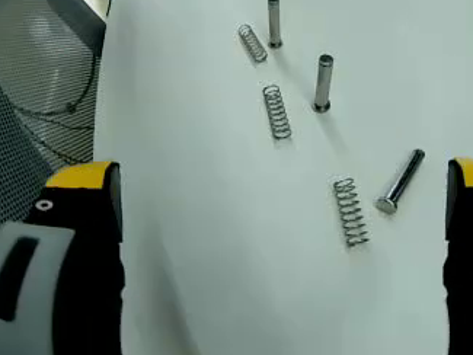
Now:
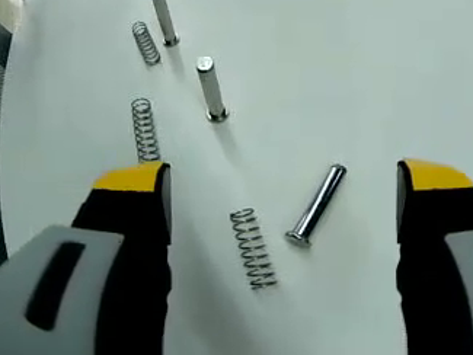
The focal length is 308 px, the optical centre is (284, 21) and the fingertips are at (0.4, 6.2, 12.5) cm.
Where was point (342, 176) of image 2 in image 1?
[421, 159]
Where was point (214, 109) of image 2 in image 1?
[320, 101]
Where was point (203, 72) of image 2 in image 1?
[323, 66]
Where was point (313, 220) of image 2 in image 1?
[399, 190]
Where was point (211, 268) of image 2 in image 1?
[313, 228]
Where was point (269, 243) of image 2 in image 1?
[364, 208]
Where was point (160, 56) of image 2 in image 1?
[267, 55]
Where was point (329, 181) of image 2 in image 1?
[411, 161]
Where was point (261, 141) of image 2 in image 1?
[357, 129]
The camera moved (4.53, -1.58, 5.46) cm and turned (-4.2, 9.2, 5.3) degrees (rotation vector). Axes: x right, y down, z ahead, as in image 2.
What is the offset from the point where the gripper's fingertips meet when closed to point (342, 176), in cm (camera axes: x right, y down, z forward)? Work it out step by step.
In image 1: (421, 159)
Lens distortion: too large to triangulate
Depth by eye ≈ 17.8 cm
Right of the camera ≈ 3.7 cm
Down from the camera ≈ 10.0 cm
From the fingertips = (right, down, depth) - fingertips = (3.7, 10.0, 17.8) - (0.4, 6.2, 12.5) = (3.3, 3.8, 5.3) cm
Between the fingers? no
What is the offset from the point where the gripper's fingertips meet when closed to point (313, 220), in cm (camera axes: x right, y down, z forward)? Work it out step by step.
In image 1: (399, 190)
Lens distortion: significant, but it mostly cancels in the depth
With the camera's turn undone = (399, 190) rotated by (4.2, -9.2, -5.3) degrees = (355, 147)
Parallax in y = 147 - 220 = -73 px
Pixels from centre = 147 - 21 = 126 px
Depth = (focal length × move down - pixels from centre × move ahead) / parallax = (308 × (-1.58) - 126 × 5.46) / (-73) = (-486.64 - 687.96) / (-73) = -1174.6 / (-73) = 16.1 cm
Right of the camera ≈ 1.8 cm
Down from the camera ≈ 12.3 cm
From the fingertips = (right, down, depth) - fingertips = (1.8, 12.3, 16.1) - (0.4, 6.2, 12.5) = (1.4, 6.1, 3.6) cm
Between the fingers? no
